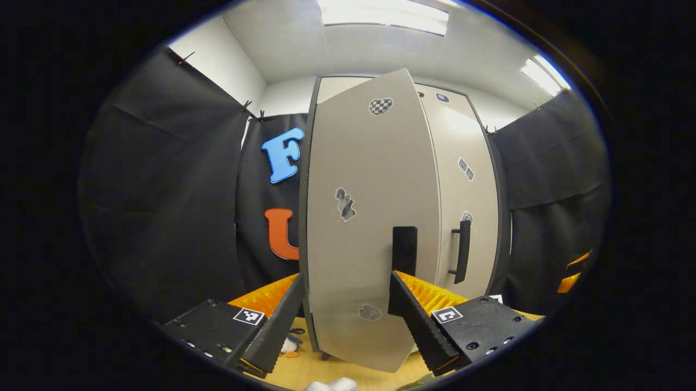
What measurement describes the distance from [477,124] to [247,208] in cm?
106.9

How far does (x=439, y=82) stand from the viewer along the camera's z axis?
1.193 meters

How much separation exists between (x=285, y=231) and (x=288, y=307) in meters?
0.785

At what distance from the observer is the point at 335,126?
12.97 inches

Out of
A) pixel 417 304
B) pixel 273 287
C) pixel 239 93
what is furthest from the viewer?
pixel 239 93

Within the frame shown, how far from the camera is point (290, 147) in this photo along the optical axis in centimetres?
87.2

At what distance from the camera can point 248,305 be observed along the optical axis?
0.078 m

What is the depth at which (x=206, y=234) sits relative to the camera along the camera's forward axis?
1.832 feet

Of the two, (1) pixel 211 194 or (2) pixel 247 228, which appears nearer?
(1) pixel 211 194

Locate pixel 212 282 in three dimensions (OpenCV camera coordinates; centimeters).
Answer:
(-61.2, 43.6, 51.8)

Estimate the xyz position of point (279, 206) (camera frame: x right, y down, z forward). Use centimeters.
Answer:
(-34.7, 4.9, 84.2)

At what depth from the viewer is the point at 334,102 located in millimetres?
341

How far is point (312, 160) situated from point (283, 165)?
1.923 feet

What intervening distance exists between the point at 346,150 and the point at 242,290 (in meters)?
0.968

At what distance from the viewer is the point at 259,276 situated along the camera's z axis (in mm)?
783

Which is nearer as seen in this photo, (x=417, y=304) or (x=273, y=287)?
(x=417, y=304)

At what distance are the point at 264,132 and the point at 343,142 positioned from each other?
0.811m

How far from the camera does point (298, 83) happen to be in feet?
4.207

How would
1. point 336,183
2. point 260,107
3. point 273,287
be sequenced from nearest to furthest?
1. point 273,287
2. point 336,183
3. point 260,107

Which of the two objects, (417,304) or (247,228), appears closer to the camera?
(417,304)

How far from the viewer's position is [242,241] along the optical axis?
785mm

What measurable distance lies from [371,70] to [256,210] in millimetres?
1717

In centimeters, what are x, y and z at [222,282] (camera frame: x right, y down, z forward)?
(-59.7, 46.2, 57.4)
